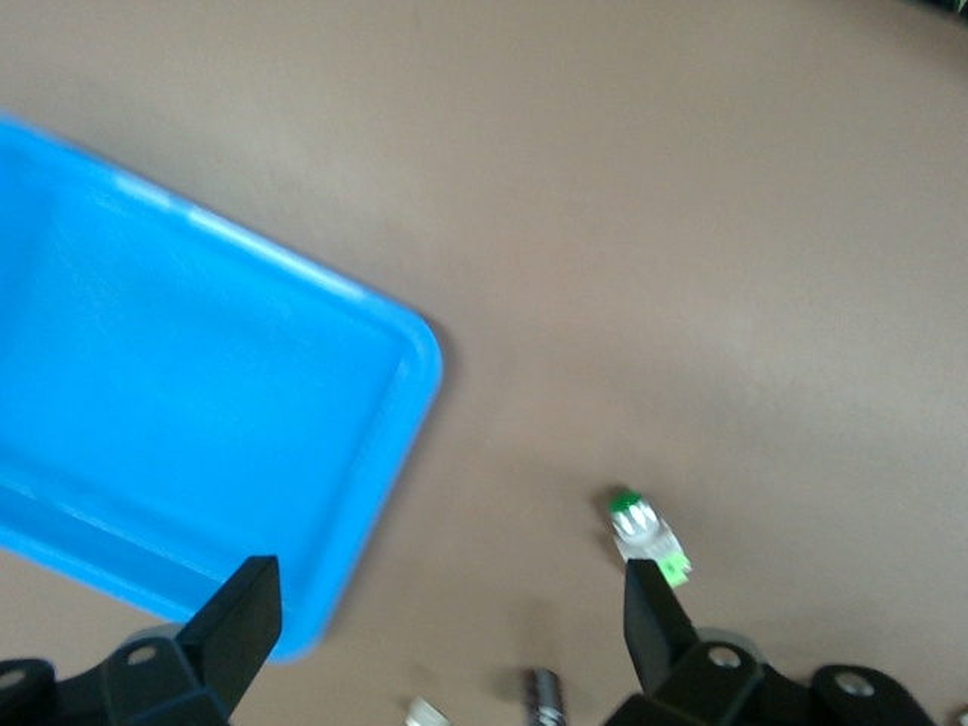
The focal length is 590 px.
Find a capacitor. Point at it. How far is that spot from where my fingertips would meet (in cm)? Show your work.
Where the fingertips would meet: pixel (452, 591), depth ≈ 16.4 cm
Capacitor: pixel (542, 696), depth ≈ 40.0 cm
Forward = object depth − fingertip depth = 40.0 − 16.4 = 23.6 cm
Right of the fingertips ≈ 4.7 cm
Down from the fingertips ≈ 16.3 cm
Straight-line distance = √(forward² + right² + down²) = √(23.6² + 4.7² + 16.3²) = 29.1 cm
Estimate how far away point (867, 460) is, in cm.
40.4
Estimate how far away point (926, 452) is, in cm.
40.3
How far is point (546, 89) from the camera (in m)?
0.370
